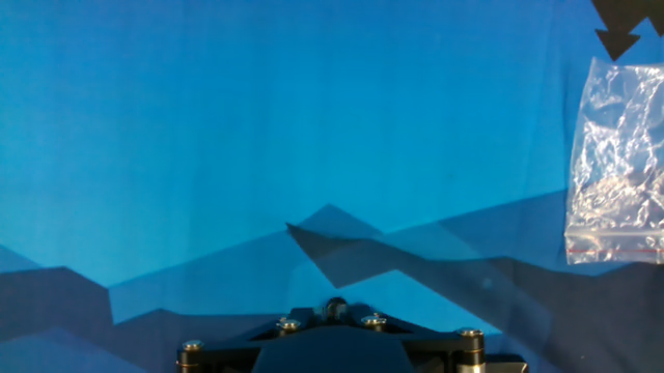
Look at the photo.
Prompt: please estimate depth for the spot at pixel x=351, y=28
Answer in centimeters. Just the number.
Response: 28.3

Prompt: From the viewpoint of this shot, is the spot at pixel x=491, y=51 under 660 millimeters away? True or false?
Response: true

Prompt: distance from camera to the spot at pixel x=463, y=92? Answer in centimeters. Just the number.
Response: 28.7

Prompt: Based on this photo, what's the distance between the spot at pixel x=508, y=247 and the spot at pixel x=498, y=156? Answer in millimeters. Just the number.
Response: 58

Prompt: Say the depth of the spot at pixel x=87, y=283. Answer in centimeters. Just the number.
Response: 29.9

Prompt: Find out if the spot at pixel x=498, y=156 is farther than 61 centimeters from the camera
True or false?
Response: false

